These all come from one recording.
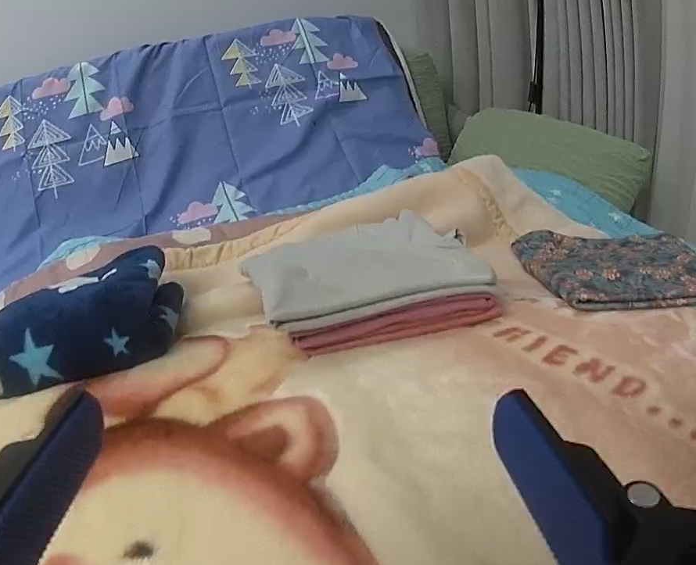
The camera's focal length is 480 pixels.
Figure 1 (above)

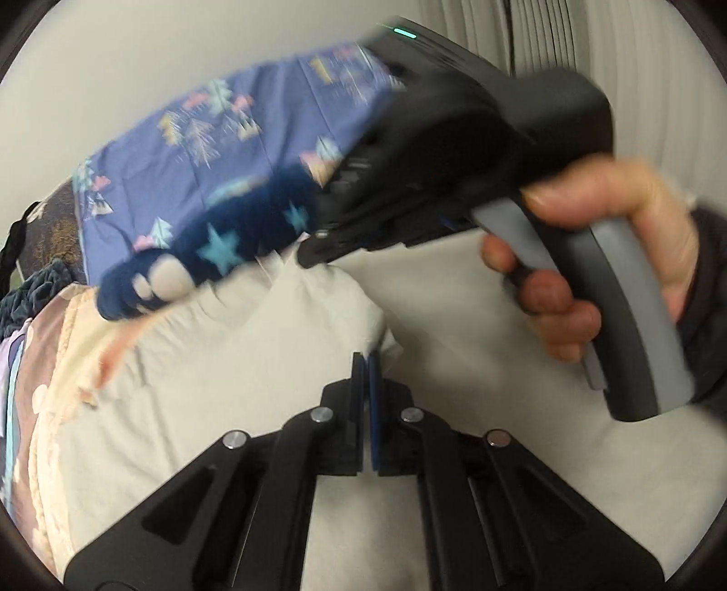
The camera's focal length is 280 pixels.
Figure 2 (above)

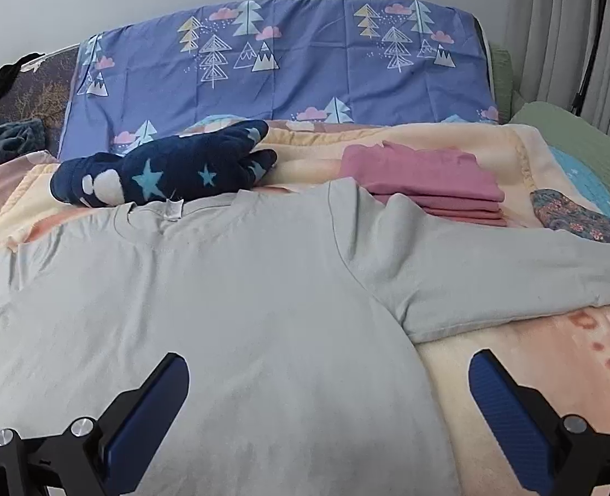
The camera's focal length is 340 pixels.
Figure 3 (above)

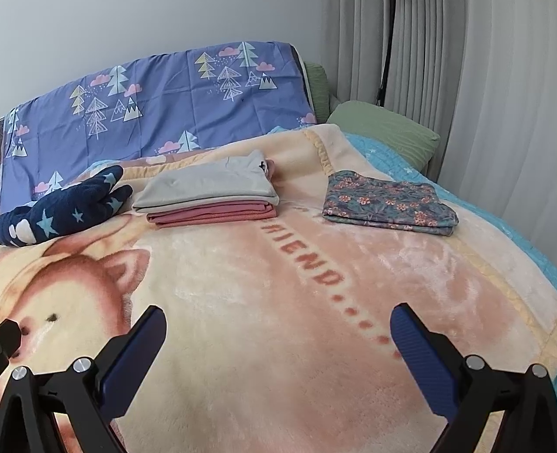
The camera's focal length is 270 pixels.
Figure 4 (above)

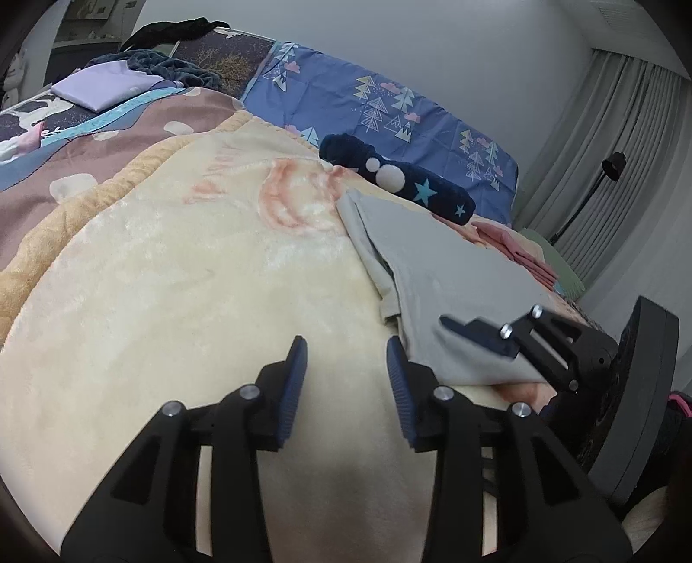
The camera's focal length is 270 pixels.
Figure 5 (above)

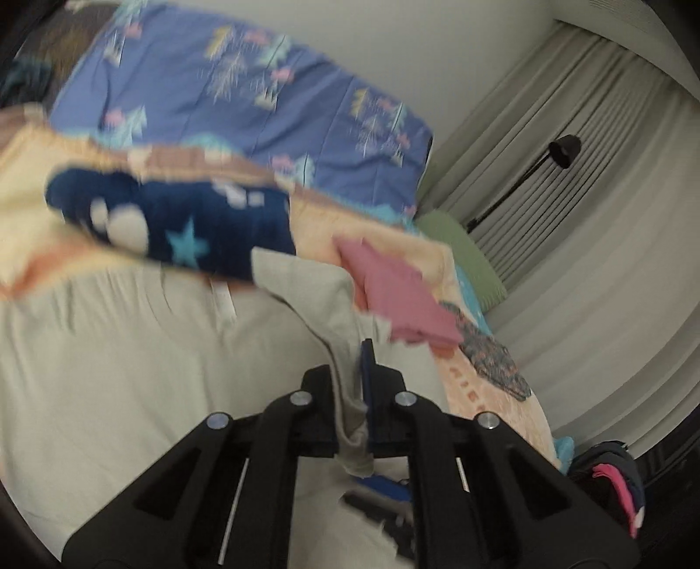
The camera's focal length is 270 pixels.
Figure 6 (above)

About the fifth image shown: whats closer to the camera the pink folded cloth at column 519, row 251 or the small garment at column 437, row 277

the small garment

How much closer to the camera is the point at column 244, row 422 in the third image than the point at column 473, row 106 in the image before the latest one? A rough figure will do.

38 inches

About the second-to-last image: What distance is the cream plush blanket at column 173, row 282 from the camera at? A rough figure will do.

6 inches

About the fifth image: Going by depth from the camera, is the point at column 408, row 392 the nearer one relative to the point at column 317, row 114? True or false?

true

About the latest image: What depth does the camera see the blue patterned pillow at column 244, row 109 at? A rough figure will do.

27 inches

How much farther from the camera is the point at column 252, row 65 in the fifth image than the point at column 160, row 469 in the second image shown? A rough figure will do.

27 inches

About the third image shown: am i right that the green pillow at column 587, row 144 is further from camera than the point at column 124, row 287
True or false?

true

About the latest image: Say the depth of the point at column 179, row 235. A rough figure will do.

10 inches

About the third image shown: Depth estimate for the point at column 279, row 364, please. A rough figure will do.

9 inches

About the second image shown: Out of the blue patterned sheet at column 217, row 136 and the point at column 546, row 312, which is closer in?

the point at column 546, row 312

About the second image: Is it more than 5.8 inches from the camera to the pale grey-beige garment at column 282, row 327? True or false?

true

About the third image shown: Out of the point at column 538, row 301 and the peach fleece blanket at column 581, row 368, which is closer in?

the peach fleece blanket at column 581, row 368

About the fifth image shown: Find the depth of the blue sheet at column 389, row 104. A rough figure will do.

40 inches

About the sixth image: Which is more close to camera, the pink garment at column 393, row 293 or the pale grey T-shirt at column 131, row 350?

the pale grey T-shirt

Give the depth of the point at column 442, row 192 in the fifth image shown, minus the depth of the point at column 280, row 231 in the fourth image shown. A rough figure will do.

6 inches

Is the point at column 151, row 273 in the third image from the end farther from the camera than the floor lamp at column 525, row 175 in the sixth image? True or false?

false

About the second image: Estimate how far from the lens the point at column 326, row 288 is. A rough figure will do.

8 inches

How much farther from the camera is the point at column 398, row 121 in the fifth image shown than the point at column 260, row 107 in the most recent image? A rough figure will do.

13 inches

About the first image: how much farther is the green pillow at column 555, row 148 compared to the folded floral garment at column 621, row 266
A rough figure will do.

19 inches

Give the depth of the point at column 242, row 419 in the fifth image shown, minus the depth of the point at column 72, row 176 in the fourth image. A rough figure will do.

-30 inches

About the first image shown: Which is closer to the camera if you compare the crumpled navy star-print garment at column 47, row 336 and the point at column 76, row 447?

the point at column 76, row 447

